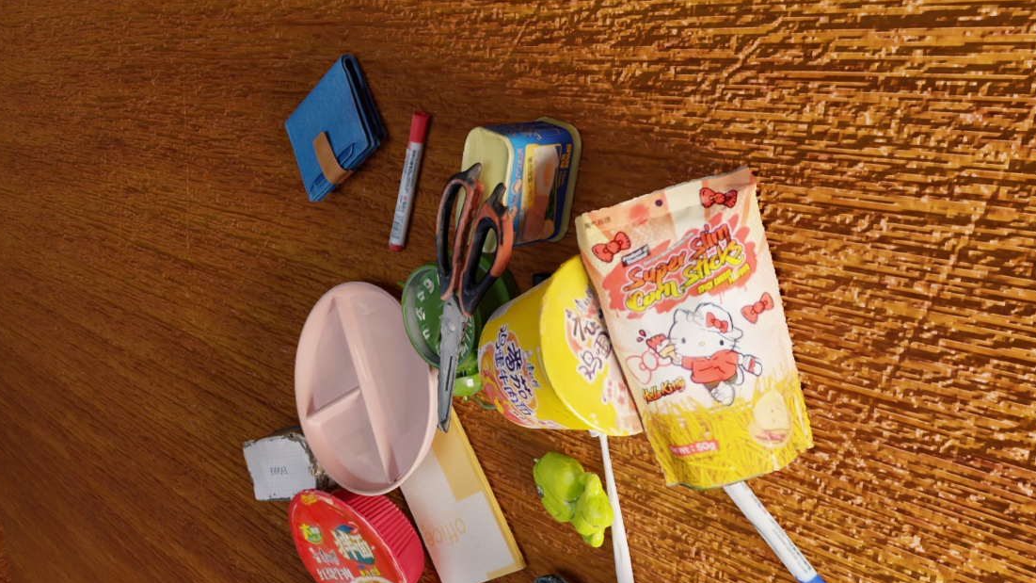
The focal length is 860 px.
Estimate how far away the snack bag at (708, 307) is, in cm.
60.9
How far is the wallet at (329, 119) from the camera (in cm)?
90.7
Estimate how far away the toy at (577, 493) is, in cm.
76.3
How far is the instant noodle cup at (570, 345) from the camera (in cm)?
67.4
